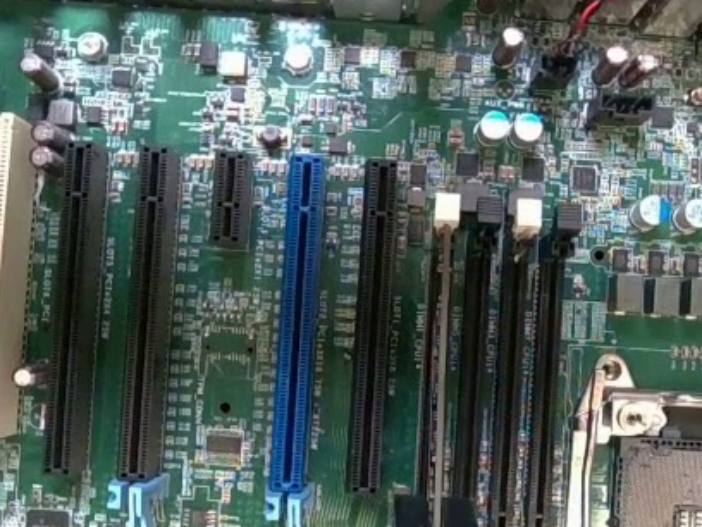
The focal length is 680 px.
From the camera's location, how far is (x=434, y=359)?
187mm

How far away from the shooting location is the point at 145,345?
186mm

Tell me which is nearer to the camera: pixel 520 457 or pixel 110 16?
pixel 520 457

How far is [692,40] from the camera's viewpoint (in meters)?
0.196

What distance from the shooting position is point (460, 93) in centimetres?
19.7

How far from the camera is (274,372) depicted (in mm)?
189

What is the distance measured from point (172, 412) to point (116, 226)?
5.5 centimetres

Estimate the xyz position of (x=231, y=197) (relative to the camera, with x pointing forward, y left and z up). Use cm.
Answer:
(18.8, 3.2, 1.8)

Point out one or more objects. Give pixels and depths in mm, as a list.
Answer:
- green motherboard (226, 422): 188 mm

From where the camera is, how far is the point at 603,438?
7.15 inches

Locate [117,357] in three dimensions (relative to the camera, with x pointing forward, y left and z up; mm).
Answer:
(191, 65, -26)

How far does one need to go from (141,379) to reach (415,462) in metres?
0.079

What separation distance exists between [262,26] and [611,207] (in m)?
0.112

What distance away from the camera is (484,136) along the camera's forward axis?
188 millimetres

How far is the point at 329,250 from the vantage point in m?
0.193

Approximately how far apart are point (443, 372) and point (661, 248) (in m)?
0.072

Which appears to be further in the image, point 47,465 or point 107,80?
point 107,80
